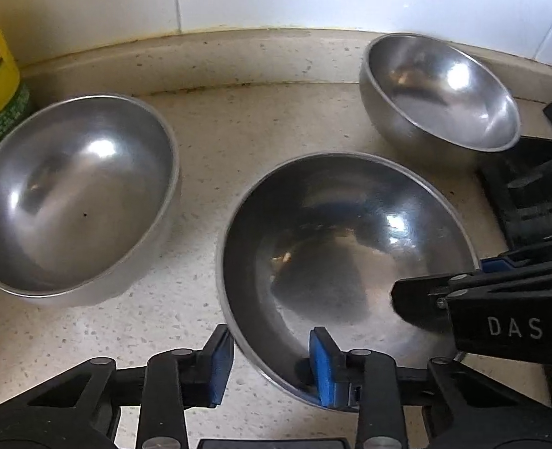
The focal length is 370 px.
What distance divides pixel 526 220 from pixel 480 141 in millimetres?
66

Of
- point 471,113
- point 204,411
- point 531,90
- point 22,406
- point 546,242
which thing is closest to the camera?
point 22,406

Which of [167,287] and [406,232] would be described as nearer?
[406,232]

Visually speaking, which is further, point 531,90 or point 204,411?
point 531,90

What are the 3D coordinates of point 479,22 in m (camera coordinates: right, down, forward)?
(0.169, -0.172, 0.248)

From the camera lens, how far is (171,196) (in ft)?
0.489

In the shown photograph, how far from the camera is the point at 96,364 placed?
3.46 inches

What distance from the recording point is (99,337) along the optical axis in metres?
0.174

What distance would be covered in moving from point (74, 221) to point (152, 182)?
5.3cm

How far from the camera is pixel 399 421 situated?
0.213 feet

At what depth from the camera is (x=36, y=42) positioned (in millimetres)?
208

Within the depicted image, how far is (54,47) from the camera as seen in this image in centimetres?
21.7

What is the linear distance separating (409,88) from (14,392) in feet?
1.030

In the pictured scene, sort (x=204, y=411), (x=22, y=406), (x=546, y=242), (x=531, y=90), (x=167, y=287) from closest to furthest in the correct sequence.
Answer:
(x=22, y=406)
(x=546, y=242)
(x=204, y=411)
(x=167, y=287)
(x=531, y=90)

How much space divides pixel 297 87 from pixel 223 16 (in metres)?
0.079

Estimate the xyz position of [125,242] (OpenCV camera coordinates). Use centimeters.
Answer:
(-7.9, 0.8, 18.6)

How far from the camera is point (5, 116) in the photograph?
7.09 inches

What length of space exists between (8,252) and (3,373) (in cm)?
7.3

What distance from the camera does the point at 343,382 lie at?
101mm

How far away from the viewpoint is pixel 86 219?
0.616 ft

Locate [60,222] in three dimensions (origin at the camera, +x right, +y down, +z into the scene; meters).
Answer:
(-0.116, -0.003, 0.180)

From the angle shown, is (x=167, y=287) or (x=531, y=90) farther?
(x=531, y=90)

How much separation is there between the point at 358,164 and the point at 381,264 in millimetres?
47
